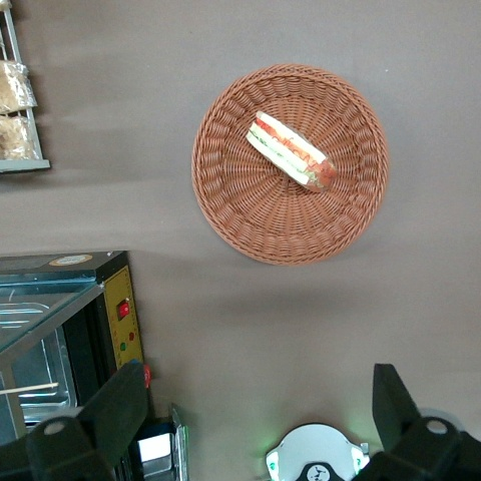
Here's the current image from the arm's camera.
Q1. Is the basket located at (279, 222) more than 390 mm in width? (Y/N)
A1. N.

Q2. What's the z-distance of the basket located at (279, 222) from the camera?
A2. 636 mm.

